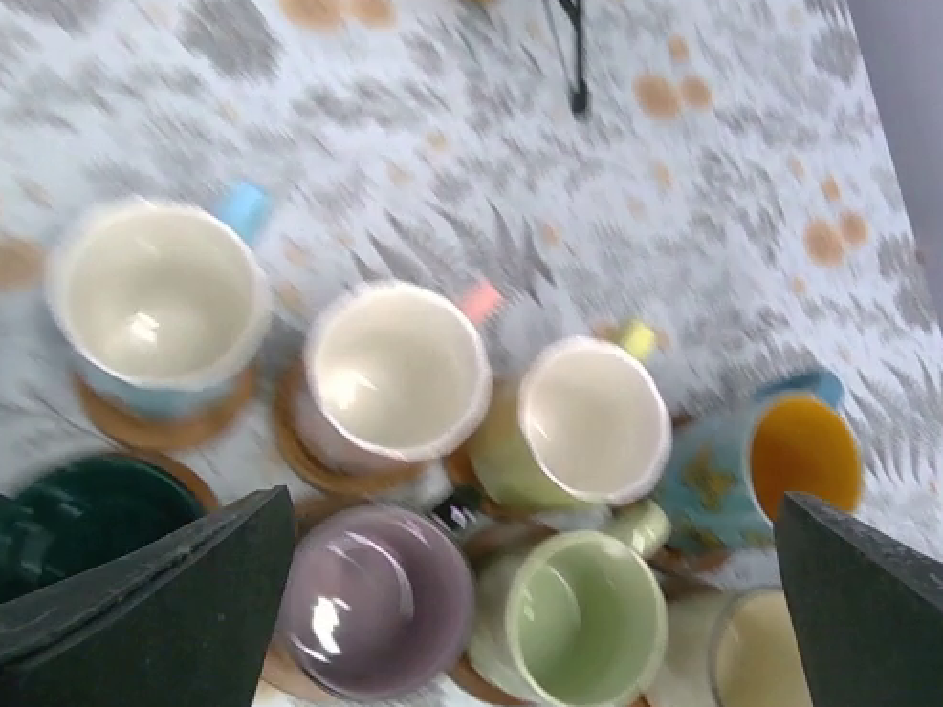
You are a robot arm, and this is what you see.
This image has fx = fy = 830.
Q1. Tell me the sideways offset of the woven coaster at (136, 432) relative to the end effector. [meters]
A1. For the woven coaster at (136, 432): 0.209 meters to the left.

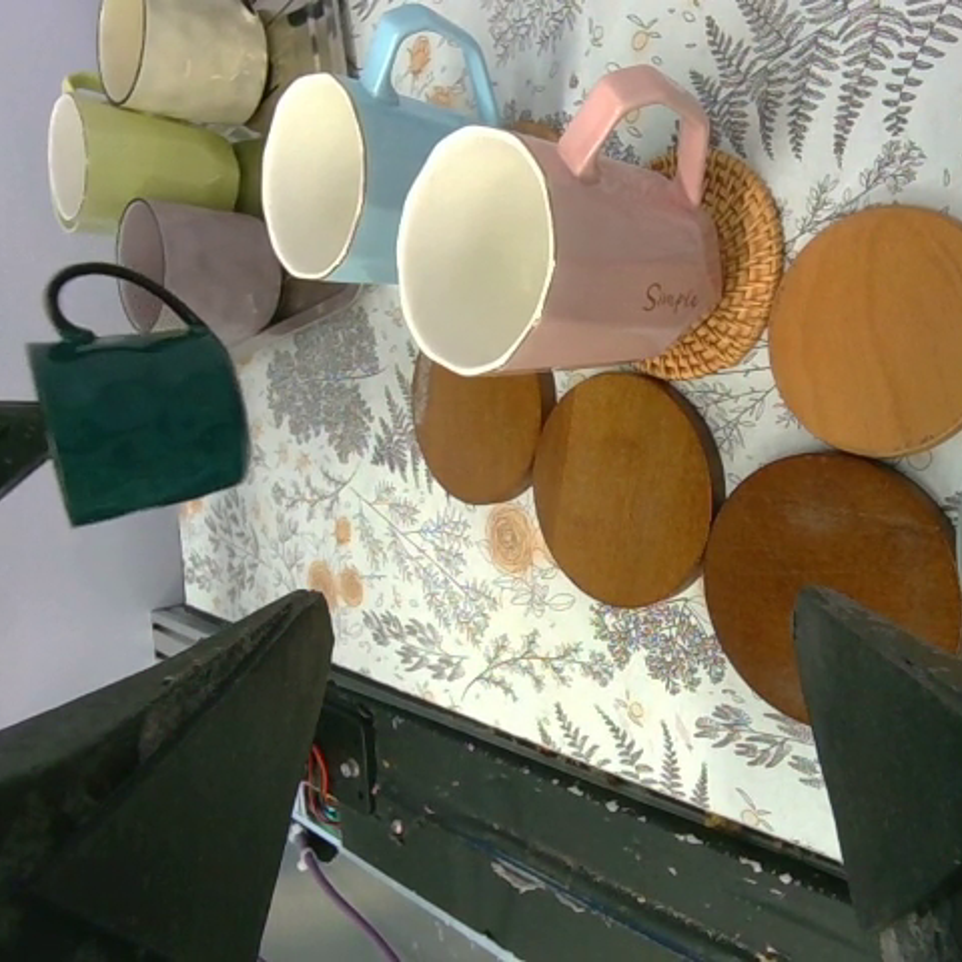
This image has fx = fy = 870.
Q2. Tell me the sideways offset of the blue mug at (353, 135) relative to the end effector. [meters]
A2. For the blue mug at (353, 135): 0.087 meters to the left.

